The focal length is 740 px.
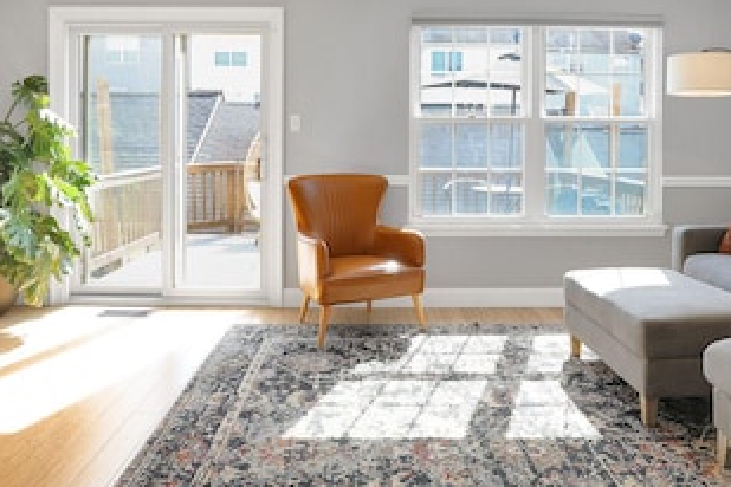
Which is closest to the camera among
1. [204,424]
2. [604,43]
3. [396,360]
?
[204,424]

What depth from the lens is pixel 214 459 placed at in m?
2.82

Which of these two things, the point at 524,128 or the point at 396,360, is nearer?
the point at 396,360

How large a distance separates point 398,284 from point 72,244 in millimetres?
2033

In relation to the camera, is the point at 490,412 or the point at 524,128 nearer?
the point at 490,412

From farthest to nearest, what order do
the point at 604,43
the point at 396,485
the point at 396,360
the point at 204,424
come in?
the point at 604,43 → the point at 396,360 → the point at 204,424 → the point at 396,485

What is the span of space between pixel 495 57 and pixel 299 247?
189cm

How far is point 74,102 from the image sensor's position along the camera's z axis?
509cm

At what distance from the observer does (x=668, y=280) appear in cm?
360

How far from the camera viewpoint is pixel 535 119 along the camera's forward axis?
16.5ft

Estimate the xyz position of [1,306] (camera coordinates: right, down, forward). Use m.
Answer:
(-2.30, 0.37, 4.83)

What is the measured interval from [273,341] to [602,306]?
187cm

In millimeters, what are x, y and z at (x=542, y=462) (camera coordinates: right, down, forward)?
(642, 772, 2747)

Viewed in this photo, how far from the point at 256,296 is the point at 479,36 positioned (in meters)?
2.38

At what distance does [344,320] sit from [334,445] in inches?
72.8

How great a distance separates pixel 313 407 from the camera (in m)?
3.31

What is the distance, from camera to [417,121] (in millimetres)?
5019

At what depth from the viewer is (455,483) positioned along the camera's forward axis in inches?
102

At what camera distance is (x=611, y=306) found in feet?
10.9

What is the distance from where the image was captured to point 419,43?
496cm

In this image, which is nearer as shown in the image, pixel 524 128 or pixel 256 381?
pixel 256 381

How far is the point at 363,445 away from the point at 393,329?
5.37ft

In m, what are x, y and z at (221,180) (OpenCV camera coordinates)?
(-1.01, -0.46, 5.22)
